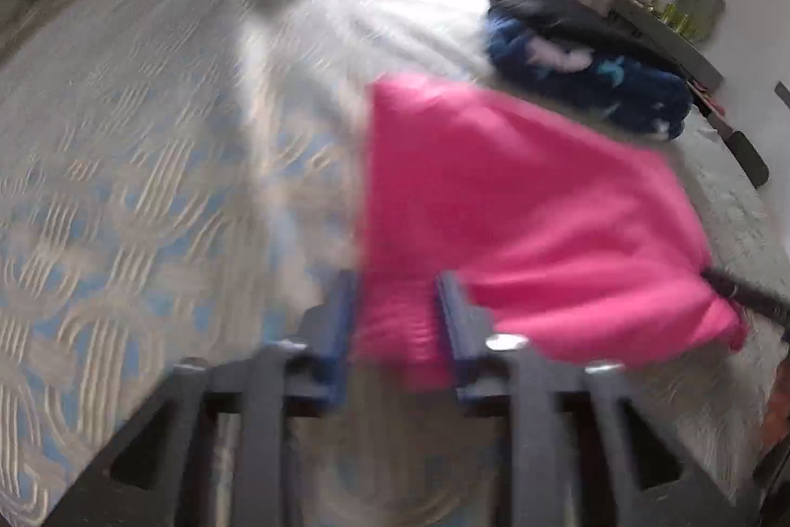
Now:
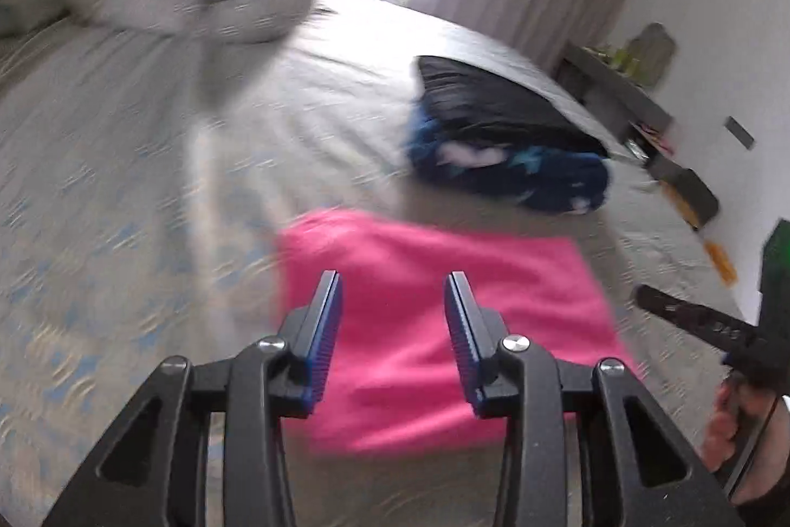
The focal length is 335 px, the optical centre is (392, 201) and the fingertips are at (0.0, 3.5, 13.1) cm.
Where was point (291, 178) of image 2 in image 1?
[360, 66]
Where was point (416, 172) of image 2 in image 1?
[498, 73]
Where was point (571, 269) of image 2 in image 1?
[666, 188]
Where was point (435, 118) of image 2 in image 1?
[515, 17]
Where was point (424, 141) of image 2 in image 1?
[505, 38]
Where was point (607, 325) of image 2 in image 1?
[705, 252]
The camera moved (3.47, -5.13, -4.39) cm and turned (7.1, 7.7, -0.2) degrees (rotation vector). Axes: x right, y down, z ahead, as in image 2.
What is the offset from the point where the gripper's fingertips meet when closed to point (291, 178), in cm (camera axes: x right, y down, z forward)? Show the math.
In image 1: (360, 66)
Lens distortion: too large to triangulate
Depth: about 30.7 cm
Right of the camera: about -9.6 cm
Down from the camera: about -2.1 cm
From the fingertips = (right, down, depth) - fingertips = (-9.6, -2.1, 30.7) - (0.0, 3.5, 13.1) = (-9.6, -5.6, 17.6) cm
If I closed now, would that point be between the fingertips? no
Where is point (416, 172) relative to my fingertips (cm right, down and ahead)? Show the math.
In image 1: (498, 73)
Lens distortion: too large to triangulate
Depth: about 35.5 cm
Right of the camera = (x - centre x) * depth / focal length = (416 - 392) * 35.5 / 335 = 2.5 cm
Down from the camera = (y - centre y) * depth / focal length = (172 - 201) * 35.5 / 335 = -3.1 cm
From the fingertips = (right, down, depth) - fingertips = (2.5, -3.1, 35.5) - (0.0, 3.5, 13.1) = (2.5, -6.6, 22.4) cm
If I closed now, would that point be between the fingertips? no
